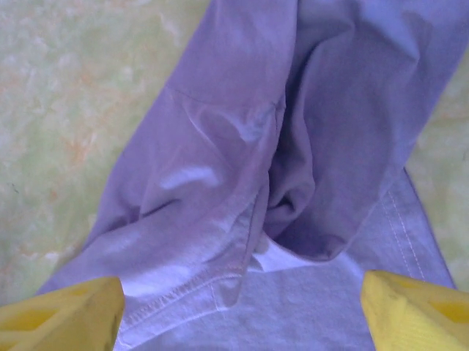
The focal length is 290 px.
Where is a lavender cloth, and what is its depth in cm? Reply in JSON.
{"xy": [289, 115], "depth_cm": 20.7}
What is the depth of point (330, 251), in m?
0.19
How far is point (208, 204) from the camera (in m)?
0.20
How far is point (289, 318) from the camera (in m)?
0.20
